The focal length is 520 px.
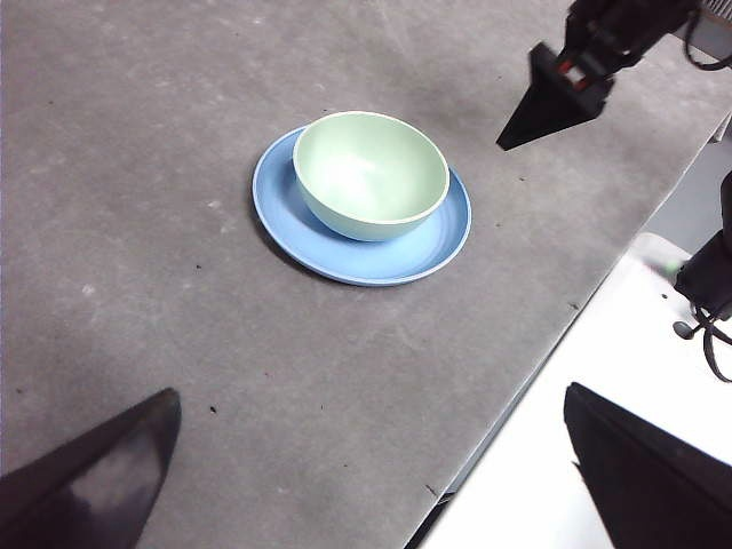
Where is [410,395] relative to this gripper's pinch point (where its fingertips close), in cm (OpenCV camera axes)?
(2.6, 6.1, 26.8)

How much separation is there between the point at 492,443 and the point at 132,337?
272 millimetres

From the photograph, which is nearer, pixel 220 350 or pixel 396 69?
pixel 220 350

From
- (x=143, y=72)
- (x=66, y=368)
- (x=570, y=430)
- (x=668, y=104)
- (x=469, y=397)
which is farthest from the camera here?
(x=668, y=104)

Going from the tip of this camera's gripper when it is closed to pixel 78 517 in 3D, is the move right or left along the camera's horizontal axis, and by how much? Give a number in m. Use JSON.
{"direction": "left", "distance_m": 0.050}

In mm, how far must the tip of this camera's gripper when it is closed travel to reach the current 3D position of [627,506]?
55

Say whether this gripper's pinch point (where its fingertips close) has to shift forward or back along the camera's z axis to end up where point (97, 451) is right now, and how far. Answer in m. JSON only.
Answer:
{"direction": "back", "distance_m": 0.031}

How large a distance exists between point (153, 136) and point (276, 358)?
0.260 m

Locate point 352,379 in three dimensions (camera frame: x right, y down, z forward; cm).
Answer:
(-1.6, 7.8, 39.0)

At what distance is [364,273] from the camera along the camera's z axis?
0.439 metres

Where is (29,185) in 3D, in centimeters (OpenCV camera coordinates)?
(-28.7, -7.4, 43.4)

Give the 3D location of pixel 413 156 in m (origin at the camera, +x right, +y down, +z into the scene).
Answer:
(0.036, -0.111, 0.485)

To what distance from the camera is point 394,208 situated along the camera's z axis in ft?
1.612

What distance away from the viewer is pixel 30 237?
16.02 inches

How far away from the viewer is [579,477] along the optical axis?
0.379 m

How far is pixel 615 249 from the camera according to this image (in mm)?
525

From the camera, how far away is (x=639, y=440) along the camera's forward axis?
0.092 metres

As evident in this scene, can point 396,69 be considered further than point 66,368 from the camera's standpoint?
Yes

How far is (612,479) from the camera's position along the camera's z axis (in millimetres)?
100

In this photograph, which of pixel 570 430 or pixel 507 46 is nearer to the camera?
pixel 570 430

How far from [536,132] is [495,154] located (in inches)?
4.79

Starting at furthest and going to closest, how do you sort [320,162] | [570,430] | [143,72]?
[143,72] > [320,162] > [570,430]

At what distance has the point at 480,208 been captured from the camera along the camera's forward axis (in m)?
0.525

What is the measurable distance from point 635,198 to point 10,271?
0.597m

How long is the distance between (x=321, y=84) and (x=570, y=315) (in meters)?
0.368

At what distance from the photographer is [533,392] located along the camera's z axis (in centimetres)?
41.3

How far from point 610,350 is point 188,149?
424 millimetres
